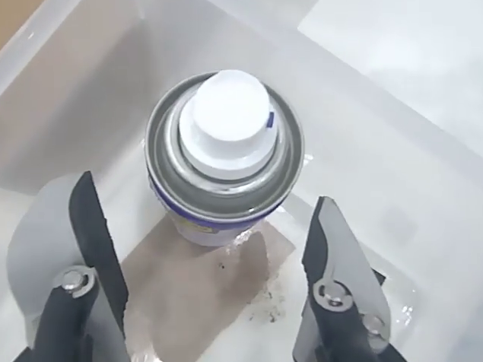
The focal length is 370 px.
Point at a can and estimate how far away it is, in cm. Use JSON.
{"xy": [214, 197], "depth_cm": 9.1}
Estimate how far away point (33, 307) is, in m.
0.087
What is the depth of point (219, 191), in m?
0.091
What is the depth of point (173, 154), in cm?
9.1
